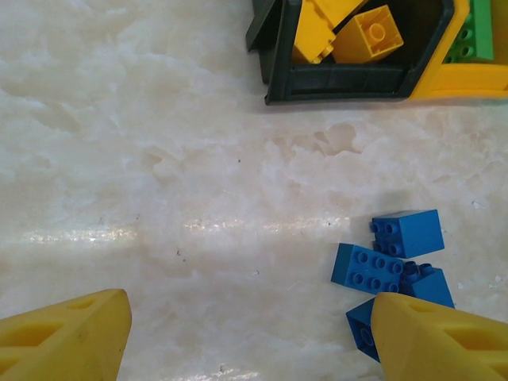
Which has less clearance from the photo's bottom edge, the blue brick @ (406, 234) or the green lego @ (471, 47)?
Options: the blue brick | the green lego
=> the blue brick
Does the green lego @ (471, 47) lie within pixel columns 0 to width / 2?
Options: yes | no
=> no
If the gripper moved left, as seen from its wrist camera, would that carry it toward the blue brick @ (406, 234)?
Options: no | yes
=> no
If you covered the left half of this photo with your hand, would most of the green lego @ (471, 47) still be visible?
Options: yes | no
=> yes
